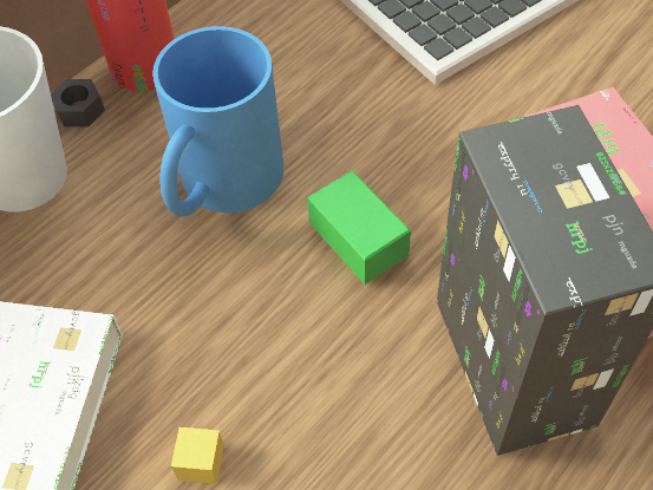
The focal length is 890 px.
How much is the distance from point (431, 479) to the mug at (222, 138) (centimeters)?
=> 23.6 centimeters
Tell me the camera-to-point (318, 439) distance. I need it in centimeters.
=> 52.0 centimeters
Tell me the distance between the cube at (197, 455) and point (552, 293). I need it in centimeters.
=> 22.4 centimeters
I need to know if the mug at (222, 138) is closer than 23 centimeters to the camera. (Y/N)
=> N
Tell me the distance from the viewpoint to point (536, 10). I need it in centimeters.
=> 69.2 centimeters
